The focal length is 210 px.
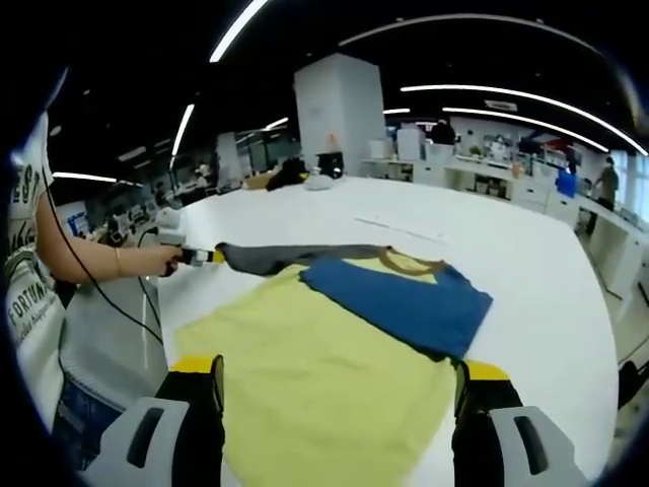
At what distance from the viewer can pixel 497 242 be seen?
44.0cm

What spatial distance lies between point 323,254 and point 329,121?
10.423 feet

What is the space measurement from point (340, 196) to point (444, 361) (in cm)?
82.8

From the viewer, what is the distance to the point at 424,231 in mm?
524

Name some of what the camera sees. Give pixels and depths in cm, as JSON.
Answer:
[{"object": "garment", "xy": [335, 376], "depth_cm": 21.7}, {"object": "blue panel", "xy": [401, 302], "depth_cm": 30.1}]

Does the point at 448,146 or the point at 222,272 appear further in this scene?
the point at 448,146

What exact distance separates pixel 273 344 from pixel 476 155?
552.9 centimetres

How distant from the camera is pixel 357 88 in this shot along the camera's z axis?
2.618 metres

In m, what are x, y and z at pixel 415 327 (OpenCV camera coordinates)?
(0.104, 0.086, 0.259)

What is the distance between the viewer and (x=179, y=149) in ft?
11.964

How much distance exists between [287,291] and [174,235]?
267 mm

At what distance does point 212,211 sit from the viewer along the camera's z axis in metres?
1.038

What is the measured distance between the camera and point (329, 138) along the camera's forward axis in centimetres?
289.5

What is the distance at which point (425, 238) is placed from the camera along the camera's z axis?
19.32 inches

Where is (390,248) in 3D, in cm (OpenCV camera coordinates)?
(12.0, -2.9, 45.2)

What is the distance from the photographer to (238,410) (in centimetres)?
17.8

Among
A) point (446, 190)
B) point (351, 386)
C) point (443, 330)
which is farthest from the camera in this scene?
point (446, 190)

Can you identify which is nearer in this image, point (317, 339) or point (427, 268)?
point (317, 339)
